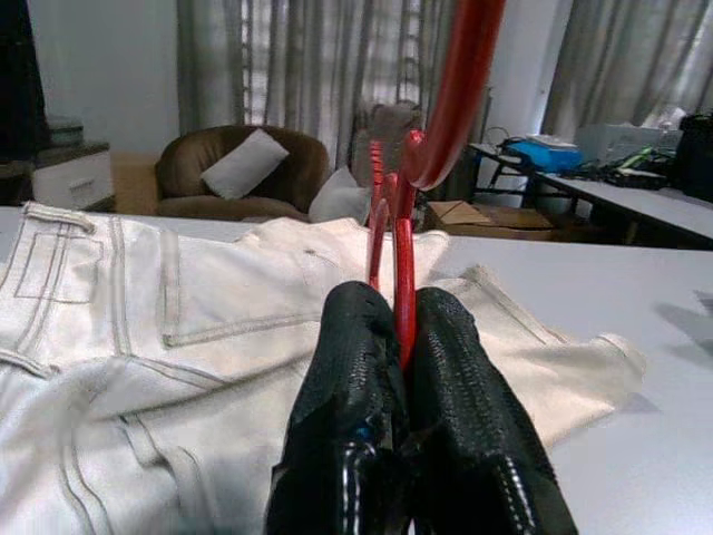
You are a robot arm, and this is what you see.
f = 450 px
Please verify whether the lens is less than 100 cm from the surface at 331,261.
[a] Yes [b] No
a
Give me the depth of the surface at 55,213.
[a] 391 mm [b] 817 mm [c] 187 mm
a
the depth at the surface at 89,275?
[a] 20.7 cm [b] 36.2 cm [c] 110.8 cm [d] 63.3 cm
b
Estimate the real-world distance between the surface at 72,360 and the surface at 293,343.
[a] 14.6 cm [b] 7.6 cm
a
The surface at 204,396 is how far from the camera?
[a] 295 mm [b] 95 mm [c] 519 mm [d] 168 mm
a
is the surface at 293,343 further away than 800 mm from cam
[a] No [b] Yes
a
